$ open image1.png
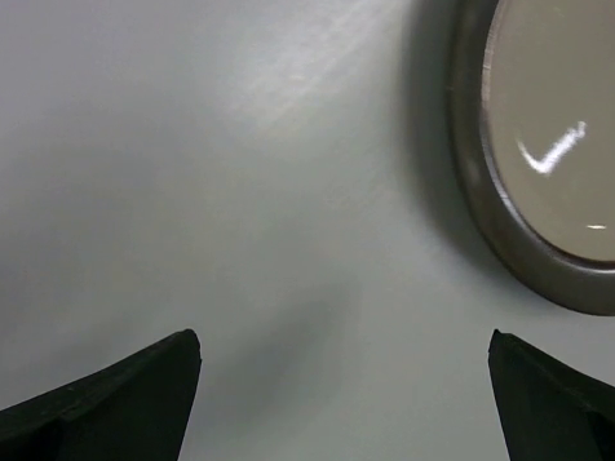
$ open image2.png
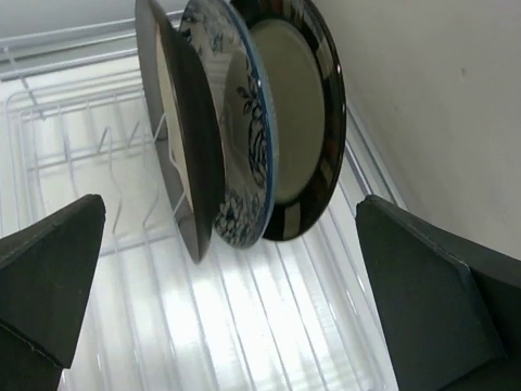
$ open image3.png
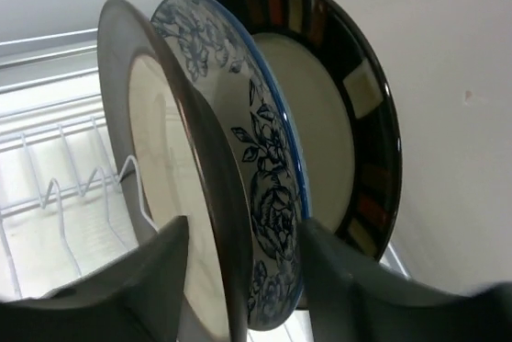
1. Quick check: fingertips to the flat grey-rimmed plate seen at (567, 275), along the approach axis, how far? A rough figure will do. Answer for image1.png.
about 9 centimeters
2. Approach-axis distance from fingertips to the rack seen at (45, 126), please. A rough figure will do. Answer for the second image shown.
about 25 centimeters
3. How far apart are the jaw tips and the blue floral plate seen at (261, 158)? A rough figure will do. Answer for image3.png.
about 6 centimeters
